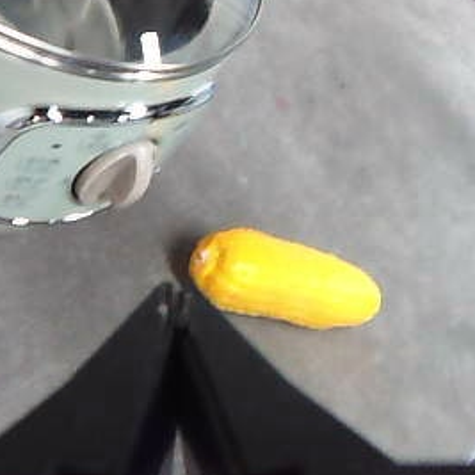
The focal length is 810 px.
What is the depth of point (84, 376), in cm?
9.7
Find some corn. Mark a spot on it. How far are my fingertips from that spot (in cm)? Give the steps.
Where the fingertips would meet: pixel (174, 310), depth ≈ 13.3 cm
Corn: pixel (251, 271), depth ≈ 42.4 cm
Ahead = object depth - fingertip depth = 42.4 - 13.3 = 29.1 cm
Right of the fingertips ≈ 4.0 cm
Down from the fingertips ≈ 3.9 cm
Distance = √(ahead² + right² + down²) = √(29.1² + 4.0² + 3.9²) = 29.6 cm
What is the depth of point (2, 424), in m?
0.341
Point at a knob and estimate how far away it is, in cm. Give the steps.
Location: (116, 180)
Opposite edges: (76, 192), (155, 165)
Size in the image = √((155 - 76)² + (192 - 165)²) = 83 px
Real size ≈ 3.5 cm
Distance = focal length × real size / size in the image = 810 × 3.5 / 83 = 34.2 cm
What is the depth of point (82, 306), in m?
0.398
